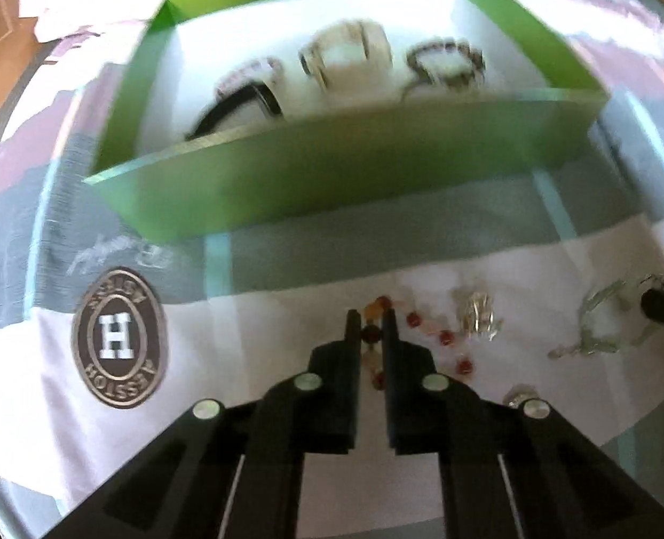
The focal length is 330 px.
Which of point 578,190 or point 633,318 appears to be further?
point 578,190

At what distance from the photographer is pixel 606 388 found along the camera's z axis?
0.13 meters

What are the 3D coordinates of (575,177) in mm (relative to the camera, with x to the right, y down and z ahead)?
(170, -61, 177)

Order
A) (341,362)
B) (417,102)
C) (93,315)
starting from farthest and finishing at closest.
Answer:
(93,315)
(417,102)
(341,362)

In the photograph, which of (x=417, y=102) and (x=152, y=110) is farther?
(x=152, y=110)

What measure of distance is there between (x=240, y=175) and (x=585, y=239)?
204mm

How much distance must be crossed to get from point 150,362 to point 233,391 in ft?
0.17

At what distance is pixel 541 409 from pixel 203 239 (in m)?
0.18

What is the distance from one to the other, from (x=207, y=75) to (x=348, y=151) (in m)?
0.19

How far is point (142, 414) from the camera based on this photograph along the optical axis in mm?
145

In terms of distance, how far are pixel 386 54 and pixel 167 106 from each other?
0.544 feet

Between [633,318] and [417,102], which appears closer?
[417,102]

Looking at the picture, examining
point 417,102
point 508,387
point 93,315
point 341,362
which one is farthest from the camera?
point 93,315

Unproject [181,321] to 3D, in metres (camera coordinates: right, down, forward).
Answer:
(-0.081, 0.029, 0.162)

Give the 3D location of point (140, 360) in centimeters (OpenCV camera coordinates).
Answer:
(-10.7, 5.3, 15.6)

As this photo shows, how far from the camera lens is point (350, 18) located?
0.24 m

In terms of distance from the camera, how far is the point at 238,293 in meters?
0.17

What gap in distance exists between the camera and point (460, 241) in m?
0.17

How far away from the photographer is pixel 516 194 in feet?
0.58

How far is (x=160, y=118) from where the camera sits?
7.51 inches

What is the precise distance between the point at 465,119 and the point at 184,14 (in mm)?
254

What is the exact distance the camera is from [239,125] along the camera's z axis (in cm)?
19.8

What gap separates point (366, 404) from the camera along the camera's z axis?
14.4cm
